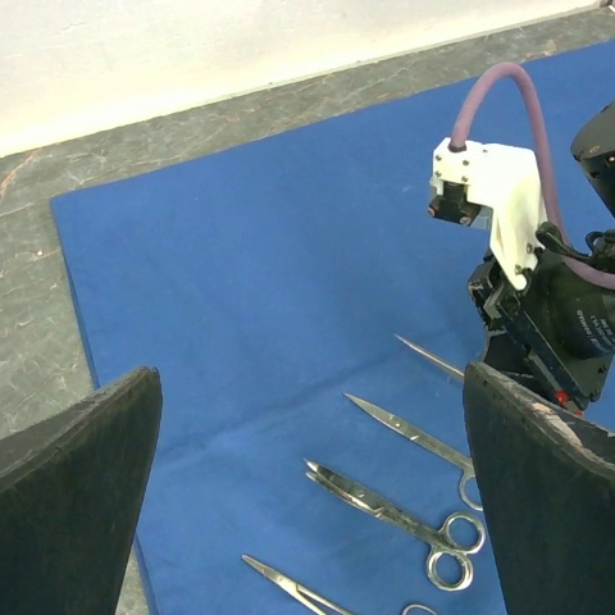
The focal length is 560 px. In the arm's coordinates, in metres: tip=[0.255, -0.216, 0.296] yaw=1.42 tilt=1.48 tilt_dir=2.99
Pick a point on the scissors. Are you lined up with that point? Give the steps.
Scissors: at (326, 477)
Spot straight below the gripper: (309, 565)
Gap right in the image ≈ 0.012 m
Gap up in the image ≈ 0.060 m
Image right, in the arm's axes = (cos(yaw), sin(yaw)) = (cos(1.42), sin(1.42)) = (0.150, 0.989)
Image up, in the arm's axes = (-sin(yaw), cos(yaw)) = (-0.989, 0.150)
Move = gap right * image right + gap up * image up = 0.012 * (0.150, 0.989) + 0.060 * (-0.989, 0.150) = (-0.058, 0.021) m
Goal = tip + move = (0.255, -0.216) + (-0.058, 0.021) = (0.197, -0.195) m
Length of the move = sqrt((-0.058)^2 + 0.021^2) = 0.062 m
Lined up (within 0.02 m)? 0.062 >= 0.02, so no
